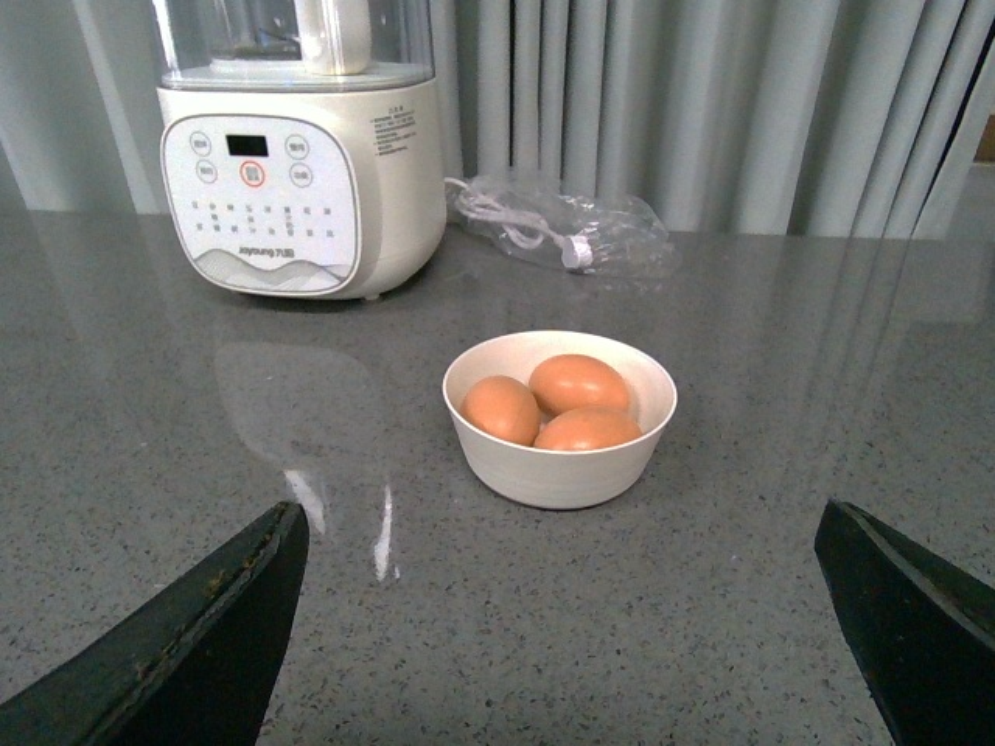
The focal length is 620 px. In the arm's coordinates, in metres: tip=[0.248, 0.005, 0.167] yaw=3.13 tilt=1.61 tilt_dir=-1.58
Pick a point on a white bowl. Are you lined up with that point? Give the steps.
White bowl: pixel (560, 468)
Where the gripper would land, going straight down: below the picture
Error right in the picture ≈ 0.016 m
Error up in the picture ≈ 0.148 m
Picture right, in the arm's axes = (cos(yaw), sin(yaw)) = (cos(3.13), sin(3.13)) = (-1.000, 0.012)
Picture up, in the arm's axes = (-sin(yaw), cos(yaw)) = (-0.012, -1.000)
Move = error right × picture right + error up × picture up = 0.016 × (-1.000, 0.012) + 0.148 × (-0.012, -1.000) = (-0.018, -0.148) m
New position = tip + move = (0.248, 0.005) + (-0.018, -0.148) = (0.230, -0.143) m
Length of the move = √((-0.018)² + (-0.148)²) = 0.149 m
Lined up (within 0.02 m)? 0.149 ≥ 0.02, so no
